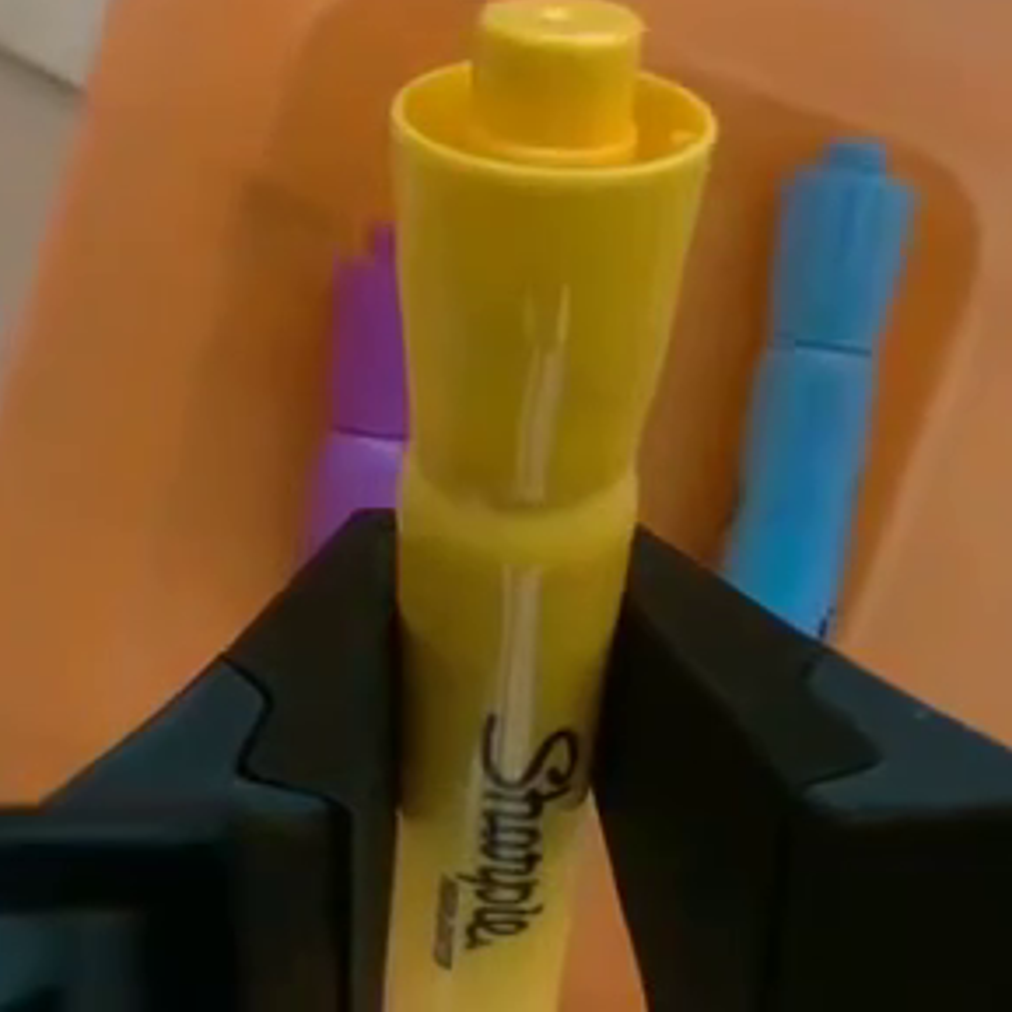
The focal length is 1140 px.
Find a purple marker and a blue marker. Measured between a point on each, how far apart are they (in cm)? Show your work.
Purple marker: pixel (358, 411), depth ≈ 16.3 cm
Blue marker: pixel (810, 418), depth ≈ 16.0 cm
Offset in the image plane ≈ 6.4 cm
Depth offset = 16.3 - 16.0 = 0.3 cm
Distance = √(offset in the image plane² + depth offset²) = √(6.4² + 0.3²) = 6.4 cm
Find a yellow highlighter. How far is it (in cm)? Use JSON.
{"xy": [548, 351], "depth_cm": 7.2}
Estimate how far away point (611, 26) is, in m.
0.07
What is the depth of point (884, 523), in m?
0.18
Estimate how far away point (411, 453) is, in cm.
8.3
